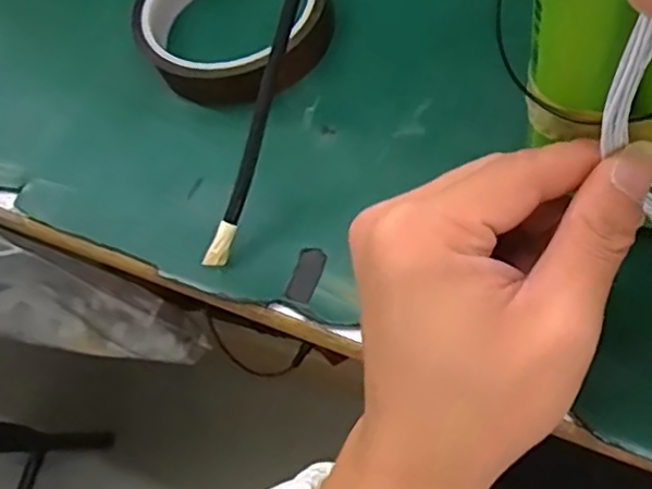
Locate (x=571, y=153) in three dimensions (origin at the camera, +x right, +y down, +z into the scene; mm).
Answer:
(75, -28, 189)

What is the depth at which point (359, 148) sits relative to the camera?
12.19 inches

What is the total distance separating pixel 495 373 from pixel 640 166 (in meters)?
0.07

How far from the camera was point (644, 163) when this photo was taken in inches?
7.21

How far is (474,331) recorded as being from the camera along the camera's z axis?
0.567ft

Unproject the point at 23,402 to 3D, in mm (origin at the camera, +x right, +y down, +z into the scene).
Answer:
(-418, 222, 1123)

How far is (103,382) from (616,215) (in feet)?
3.57

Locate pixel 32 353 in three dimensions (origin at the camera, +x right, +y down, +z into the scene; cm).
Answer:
(-39.3, 14.5, 107.7)

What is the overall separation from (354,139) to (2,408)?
0.97m

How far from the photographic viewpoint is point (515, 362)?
0.17 metres

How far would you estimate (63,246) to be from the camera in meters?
0.33

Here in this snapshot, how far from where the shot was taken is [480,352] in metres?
0.17

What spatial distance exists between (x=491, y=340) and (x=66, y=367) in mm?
1045

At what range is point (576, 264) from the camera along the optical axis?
0.18 m

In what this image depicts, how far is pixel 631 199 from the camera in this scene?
0.604 ft

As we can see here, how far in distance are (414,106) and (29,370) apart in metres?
0.94

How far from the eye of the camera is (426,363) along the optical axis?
18.3 centimetres
